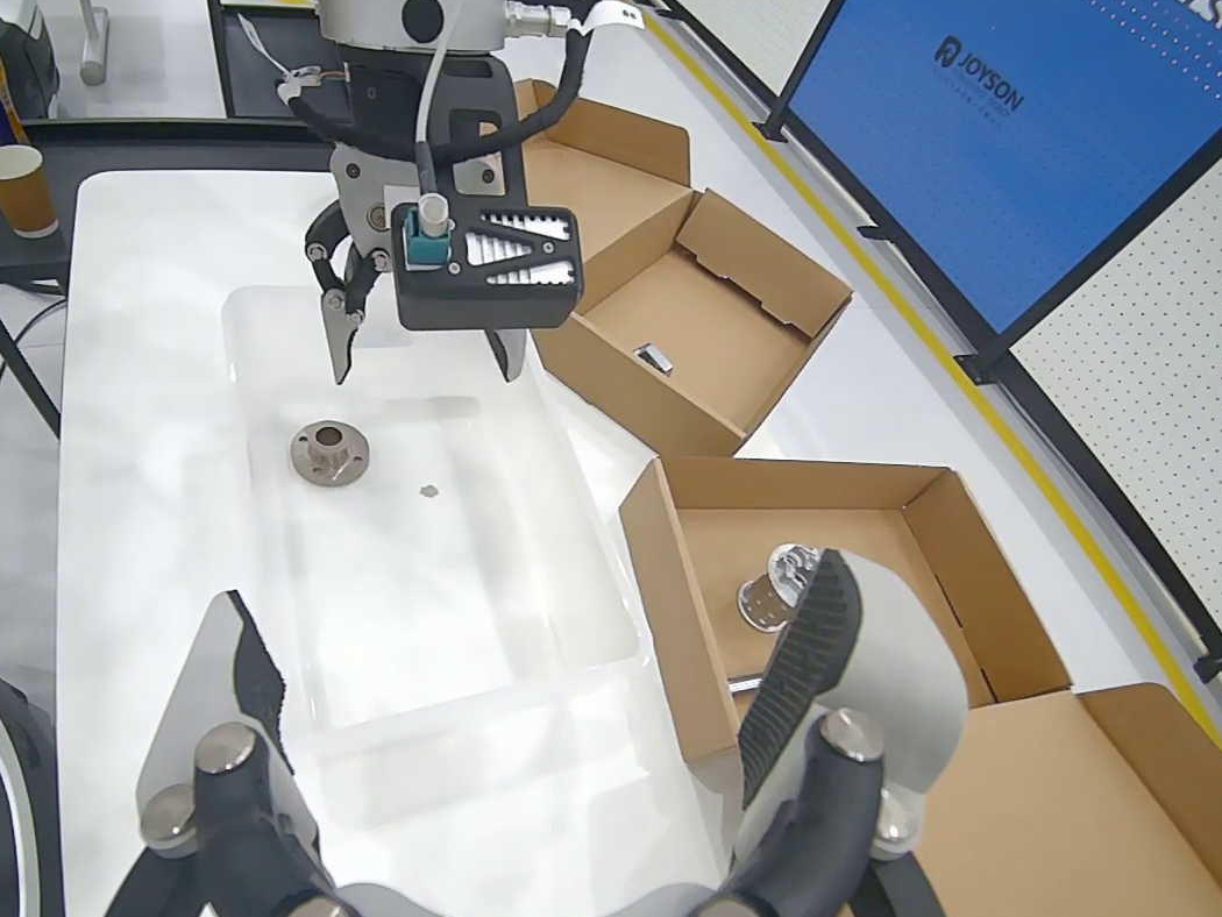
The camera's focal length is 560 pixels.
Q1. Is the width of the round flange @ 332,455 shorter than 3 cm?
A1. No

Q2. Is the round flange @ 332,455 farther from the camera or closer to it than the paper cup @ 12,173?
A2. Closer

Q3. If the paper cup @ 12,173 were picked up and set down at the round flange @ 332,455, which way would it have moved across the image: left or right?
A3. Right

